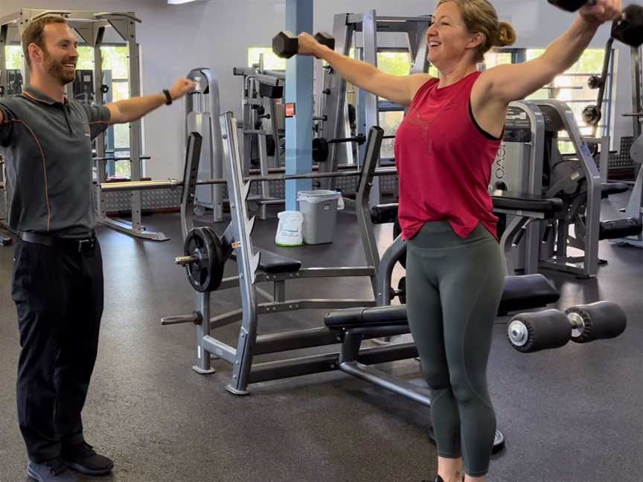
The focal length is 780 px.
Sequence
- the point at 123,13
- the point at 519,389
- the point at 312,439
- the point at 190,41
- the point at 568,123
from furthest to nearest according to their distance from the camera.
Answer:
the point at 190,41, the point at 123,13, the point at 568,123, the point at 519,389, the point at 312,439

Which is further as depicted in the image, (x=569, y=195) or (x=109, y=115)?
(x=569, y=195)

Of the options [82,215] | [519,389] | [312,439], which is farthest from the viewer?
[519,389]

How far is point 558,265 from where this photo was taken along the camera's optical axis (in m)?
5.50

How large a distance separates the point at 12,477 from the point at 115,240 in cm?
452

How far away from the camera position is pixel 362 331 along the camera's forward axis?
3.10 meters

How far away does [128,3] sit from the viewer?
327 inches

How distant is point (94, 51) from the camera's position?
23.3ft

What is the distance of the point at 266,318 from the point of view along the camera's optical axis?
434 centimetres

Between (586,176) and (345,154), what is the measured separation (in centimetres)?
393

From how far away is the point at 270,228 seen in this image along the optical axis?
749 cm

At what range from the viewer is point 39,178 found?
2.15 metres

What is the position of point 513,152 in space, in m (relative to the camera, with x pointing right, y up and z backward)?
(1.24, 0.57, -5.07)

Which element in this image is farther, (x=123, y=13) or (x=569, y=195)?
(x=123, y=13)

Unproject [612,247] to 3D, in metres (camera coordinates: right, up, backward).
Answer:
(2.41, -0.05, -6.50)

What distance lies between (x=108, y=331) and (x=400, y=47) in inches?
269

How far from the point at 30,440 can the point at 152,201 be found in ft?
21.0

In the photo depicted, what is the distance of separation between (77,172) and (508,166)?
3490mm

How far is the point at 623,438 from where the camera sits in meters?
2.74

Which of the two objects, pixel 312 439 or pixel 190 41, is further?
pixel 190 41

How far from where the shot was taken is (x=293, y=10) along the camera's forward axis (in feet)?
21.3

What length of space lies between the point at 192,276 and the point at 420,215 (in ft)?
5.54

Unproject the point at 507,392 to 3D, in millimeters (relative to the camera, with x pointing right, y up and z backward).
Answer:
(759, -619, -3207)
